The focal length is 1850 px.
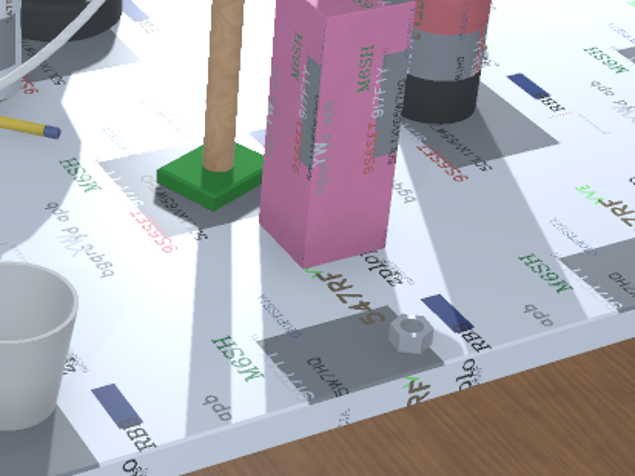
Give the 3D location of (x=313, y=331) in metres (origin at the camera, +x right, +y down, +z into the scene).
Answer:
(-0.003, 0.064, 1.254)

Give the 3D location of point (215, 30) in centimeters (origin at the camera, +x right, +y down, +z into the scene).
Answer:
(-7.4, -15.0, 132.9)

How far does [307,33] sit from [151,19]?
0.422 meters

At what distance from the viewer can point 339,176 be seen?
4.223ft

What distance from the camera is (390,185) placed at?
1317mm

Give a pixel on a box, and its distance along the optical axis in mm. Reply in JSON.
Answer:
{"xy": [333, 113], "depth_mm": 1254}

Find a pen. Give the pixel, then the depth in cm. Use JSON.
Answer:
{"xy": [5, 122], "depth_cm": 144.1}

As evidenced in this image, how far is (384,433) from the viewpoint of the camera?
2646 mm

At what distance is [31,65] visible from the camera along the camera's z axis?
1.174m

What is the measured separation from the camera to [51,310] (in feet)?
3.804

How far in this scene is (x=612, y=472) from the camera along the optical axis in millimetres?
2617

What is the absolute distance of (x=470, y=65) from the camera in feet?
4.894

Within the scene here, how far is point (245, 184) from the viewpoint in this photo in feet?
4.552
